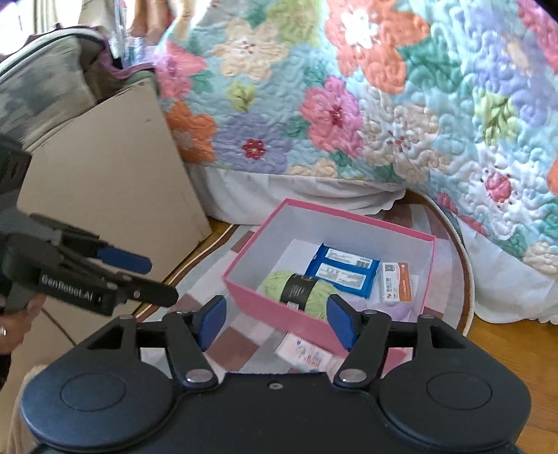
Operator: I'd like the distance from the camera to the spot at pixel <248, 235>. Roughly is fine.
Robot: 59 centimeters.
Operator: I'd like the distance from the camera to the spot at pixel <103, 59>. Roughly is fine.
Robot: 34 centimeters.
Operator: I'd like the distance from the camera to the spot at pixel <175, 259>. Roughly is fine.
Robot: 55 centimeters.
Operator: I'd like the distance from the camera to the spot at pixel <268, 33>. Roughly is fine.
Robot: 37 centimeters.
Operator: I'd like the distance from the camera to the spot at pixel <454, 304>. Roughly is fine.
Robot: 36 centimeters.
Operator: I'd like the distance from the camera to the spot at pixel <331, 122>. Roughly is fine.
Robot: 43 centimeters.
